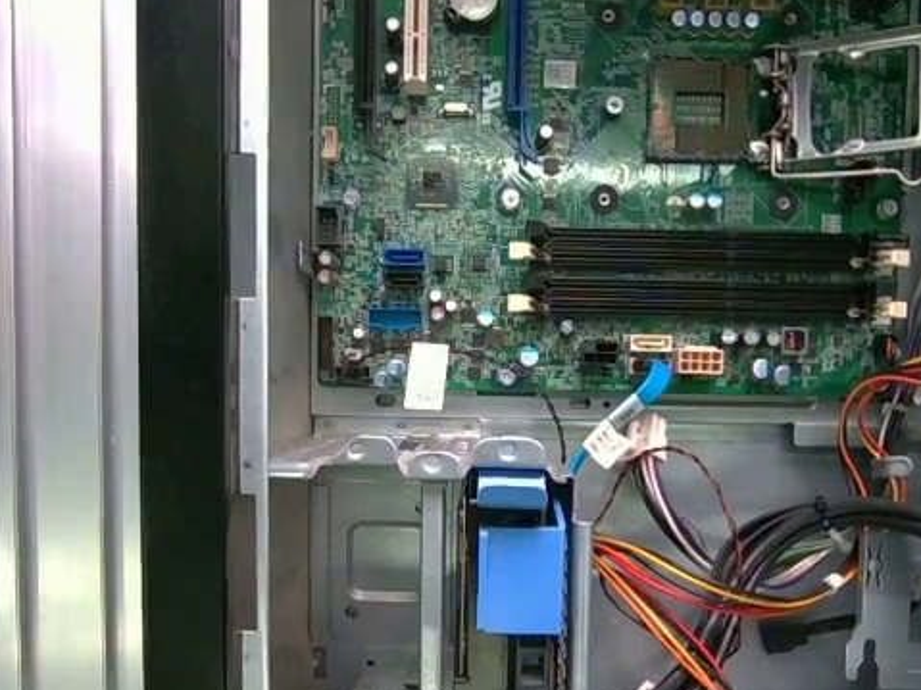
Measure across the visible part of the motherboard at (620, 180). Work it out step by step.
Physical size ≈ 23.7 cm
Opposite edges: (318, 180), (896, 180)
Apparent size = 896 - 318 = 578 px
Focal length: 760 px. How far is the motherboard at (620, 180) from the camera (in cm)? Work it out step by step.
Distance from the camera = focal length × physical size / apparent size = 760 × 23.7 / 578 = 31.2 cm
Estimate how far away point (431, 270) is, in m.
0.31
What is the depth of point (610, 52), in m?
0.31
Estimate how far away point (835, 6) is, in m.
0.30
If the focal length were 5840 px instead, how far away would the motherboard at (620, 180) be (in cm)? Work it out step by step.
Distance from the camera = focal length × physical size / apparent size = 5840 × 23.7 / 578 = 239.5 cm
